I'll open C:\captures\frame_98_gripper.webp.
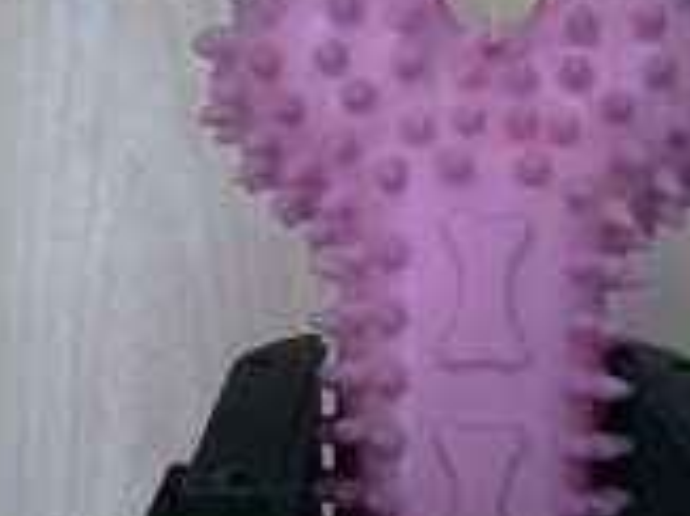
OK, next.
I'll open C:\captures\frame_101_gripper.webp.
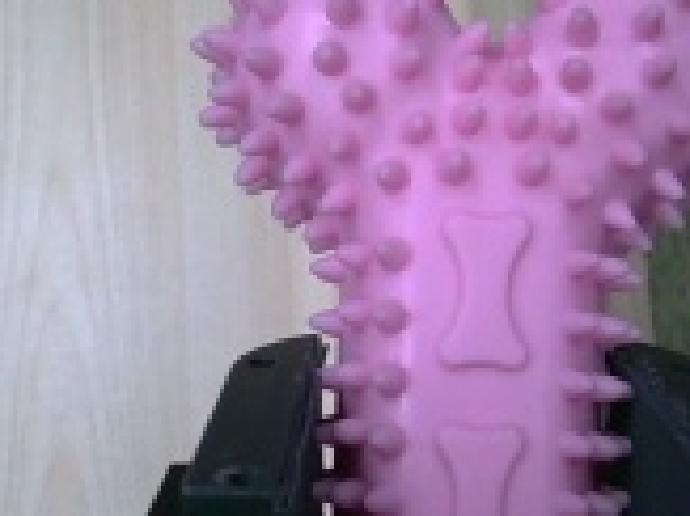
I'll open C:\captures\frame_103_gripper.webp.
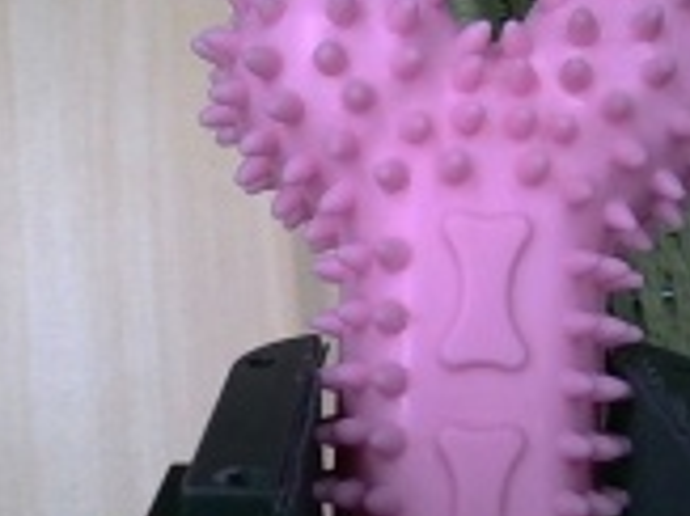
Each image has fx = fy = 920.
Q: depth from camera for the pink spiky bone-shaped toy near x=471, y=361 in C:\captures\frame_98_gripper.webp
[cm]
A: 7.4
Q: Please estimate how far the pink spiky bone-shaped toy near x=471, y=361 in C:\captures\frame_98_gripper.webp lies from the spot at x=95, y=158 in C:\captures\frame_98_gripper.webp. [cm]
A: 10.6
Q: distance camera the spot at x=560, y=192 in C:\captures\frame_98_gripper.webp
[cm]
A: 7.7
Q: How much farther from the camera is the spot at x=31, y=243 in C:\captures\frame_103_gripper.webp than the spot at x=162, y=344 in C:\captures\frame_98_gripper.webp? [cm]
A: 14.8
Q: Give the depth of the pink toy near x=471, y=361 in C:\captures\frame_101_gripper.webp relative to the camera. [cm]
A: 7.5
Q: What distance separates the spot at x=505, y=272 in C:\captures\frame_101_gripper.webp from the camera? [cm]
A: 7.7
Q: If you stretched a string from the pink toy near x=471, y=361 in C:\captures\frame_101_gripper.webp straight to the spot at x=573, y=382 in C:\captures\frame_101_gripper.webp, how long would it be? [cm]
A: 0.9
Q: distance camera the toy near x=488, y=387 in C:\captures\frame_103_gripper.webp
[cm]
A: 7.5
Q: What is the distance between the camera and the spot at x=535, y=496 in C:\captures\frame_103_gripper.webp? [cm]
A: 7.3
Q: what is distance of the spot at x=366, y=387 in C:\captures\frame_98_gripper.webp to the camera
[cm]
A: 7.7
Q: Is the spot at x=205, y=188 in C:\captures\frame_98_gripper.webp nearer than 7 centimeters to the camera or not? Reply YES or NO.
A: NO
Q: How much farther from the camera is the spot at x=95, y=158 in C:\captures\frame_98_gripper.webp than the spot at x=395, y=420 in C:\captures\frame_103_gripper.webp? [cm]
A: 8.7
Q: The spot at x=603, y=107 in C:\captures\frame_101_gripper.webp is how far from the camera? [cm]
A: 7.8
